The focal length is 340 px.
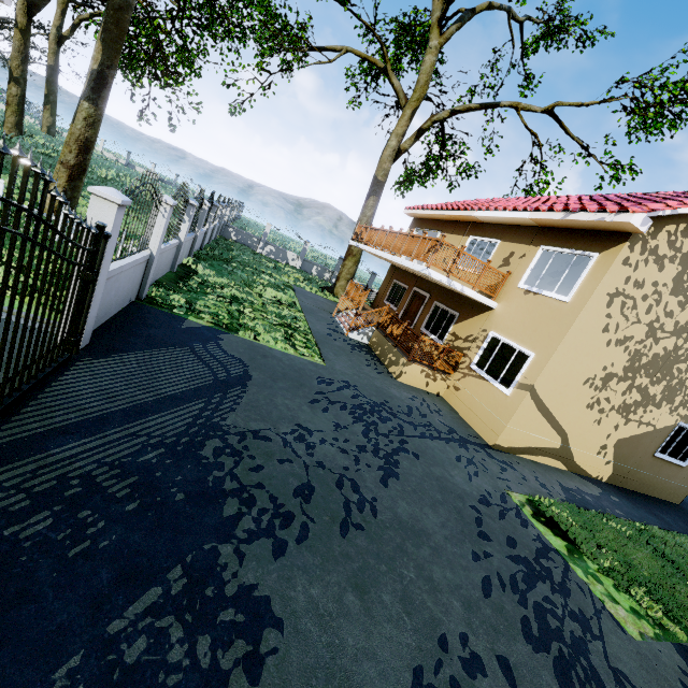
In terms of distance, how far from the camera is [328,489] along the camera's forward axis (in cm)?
513

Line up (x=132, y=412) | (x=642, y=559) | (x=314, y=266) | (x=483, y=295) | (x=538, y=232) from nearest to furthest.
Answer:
(x=132, y=412) → (x=642, y=559) → (x=538, y=232) → (x=483, y=295) → (x=314, y=266)

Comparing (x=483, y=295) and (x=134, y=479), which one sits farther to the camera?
(x=483, y=295)

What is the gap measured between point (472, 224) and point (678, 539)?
12213 millimetres

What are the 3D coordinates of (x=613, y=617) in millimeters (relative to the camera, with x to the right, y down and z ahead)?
(4162, 4228, 5316)

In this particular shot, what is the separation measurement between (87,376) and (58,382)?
1.26 ft

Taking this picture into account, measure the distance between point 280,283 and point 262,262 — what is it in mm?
4661

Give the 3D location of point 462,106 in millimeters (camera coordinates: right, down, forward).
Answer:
(7090, -14147, 20531)

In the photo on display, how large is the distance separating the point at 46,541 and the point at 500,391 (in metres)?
10.3

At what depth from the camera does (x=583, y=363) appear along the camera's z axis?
9.54 meters

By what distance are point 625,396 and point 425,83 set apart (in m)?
19.8

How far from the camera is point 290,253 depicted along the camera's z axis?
1096 inches

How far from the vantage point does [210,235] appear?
20.1 meters

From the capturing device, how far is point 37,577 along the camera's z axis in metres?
2.68

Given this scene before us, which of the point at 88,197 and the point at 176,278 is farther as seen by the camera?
the point at 88,197

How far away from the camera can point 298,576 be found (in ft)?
12.0

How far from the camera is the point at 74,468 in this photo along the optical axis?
3658 millimetres

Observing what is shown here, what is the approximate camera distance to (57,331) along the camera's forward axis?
181 inches

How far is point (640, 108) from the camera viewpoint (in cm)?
1959

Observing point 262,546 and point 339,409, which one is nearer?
point 262,546

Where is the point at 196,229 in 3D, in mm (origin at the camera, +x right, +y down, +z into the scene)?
(-6083, -4711, 14156)

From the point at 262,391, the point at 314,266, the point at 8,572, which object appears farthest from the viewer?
the point at 314,266

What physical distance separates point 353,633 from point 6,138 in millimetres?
32502
